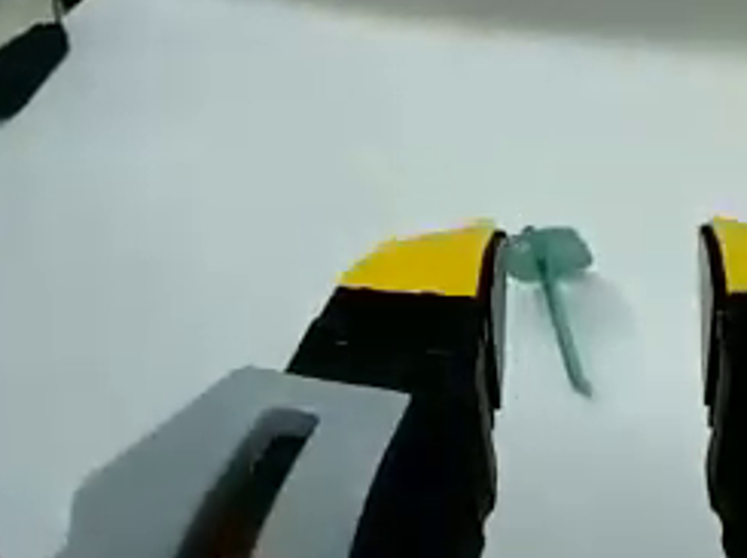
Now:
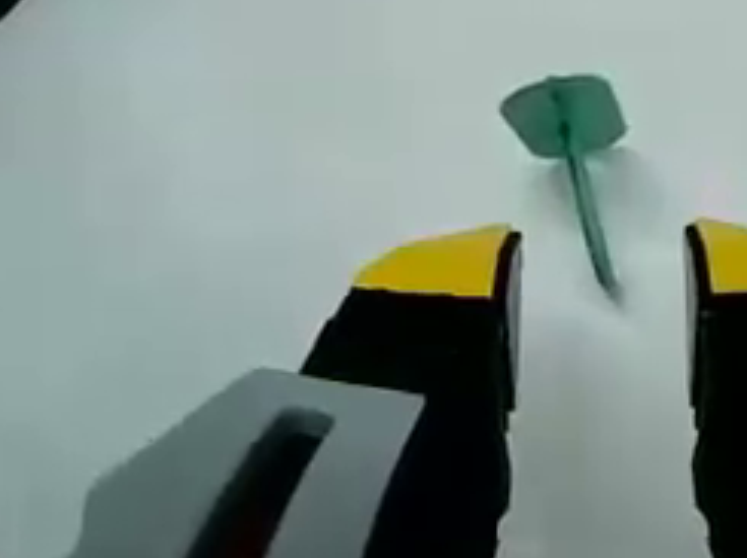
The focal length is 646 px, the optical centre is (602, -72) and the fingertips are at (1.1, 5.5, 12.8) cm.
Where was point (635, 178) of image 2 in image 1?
[605, 300]
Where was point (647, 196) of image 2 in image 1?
[614, 312]
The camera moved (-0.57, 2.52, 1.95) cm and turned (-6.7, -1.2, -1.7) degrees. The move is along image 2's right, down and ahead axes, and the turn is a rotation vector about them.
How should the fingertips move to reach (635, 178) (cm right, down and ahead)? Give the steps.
Same point in image 1: (605, 300)
Lens distortion: too large to triangulate
Estimated depth ~ 15.4 cm
Right of the camera ~ 0.9 cm
Down from the camera ~ 6.3 cm
Offset = (right, down, depth) - fingertips = (0.9, 6.3, 15.4) - (1.1, 5.5, 12.8) = (-0.2, 0.8, 2.6) cm
Between the fingers? no
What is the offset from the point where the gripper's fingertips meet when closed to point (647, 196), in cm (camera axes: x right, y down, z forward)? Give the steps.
Same point in image 1: (614, 312)
Lens distortion: too large to triangulate
Estimated depth ~ 14.9 cm
Right of the camera ~ 1.1 cm
Down from the camera ~ 6.6 cm
Offset = (right, down, depth) - fingertips = (1.1, 6.6, 14.9) - (1.1, 5.5, 12.8) = (0.0, 1.1, 2.1) cm
Between the fingers? no
